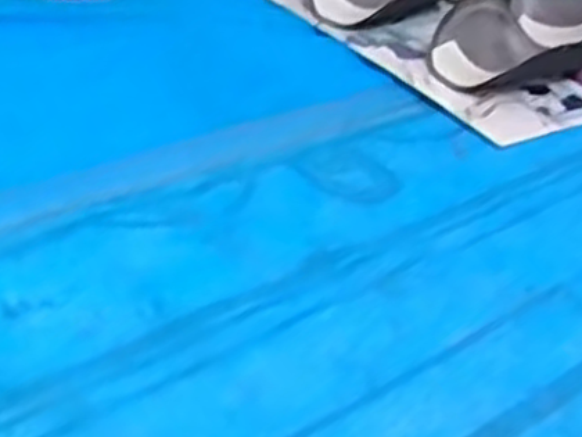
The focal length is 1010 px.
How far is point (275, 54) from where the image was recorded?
882 millimetres

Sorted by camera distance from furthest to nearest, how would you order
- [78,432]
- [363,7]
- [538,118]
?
[363,7] → [538,118] → [78,432]

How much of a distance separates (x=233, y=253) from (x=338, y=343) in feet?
0.301

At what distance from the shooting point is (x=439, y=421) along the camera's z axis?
0.514 meters

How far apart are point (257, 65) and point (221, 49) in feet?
0.126

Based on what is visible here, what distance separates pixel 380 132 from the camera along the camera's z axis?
777 millimetres

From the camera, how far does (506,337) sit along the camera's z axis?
22.99 inches

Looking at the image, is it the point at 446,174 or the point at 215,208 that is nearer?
the point at 215,208

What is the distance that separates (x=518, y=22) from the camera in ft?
3.197

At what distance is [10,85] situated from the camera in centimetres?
73.3

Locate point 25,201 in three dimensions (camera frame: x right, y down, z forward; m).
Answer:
(-0.167, -0.010, 0.628)

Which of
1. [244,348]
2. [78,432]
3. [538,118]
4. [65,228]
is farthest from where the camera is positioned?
[538,118]

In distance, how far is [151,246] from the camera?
0.602m

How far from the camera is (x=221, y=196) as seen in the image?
2.149 feet

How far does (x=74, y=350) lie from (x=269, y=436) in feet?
0.373

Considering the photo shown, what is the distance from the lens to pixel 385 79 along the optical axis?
34.13 inches

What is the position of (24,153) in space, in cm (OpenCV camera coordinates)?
(-17.9, -4.4, 67.0)

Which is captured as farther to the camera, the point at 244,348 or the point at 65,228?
the point at 65,228

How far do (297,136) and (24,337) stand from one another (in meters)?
0.297

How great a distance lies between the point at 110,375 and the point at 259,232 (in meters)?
0.154

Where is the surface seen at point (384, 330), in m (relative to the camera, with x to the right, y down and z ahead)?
(0.053, 0.064, 0.574)

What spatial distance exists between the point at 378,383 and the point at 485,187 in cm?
23.4

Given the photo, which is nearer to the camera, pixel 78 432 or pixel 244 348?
pixel 78 432
